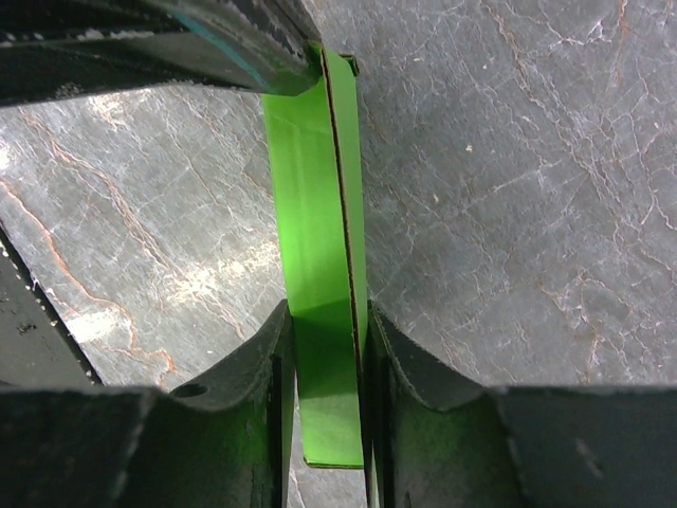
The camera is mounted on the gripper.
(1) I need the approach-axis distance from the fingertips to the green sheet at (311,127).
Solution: 1.0 cm
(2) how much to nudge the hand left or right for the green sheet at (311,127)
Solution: Left 0.4 cm
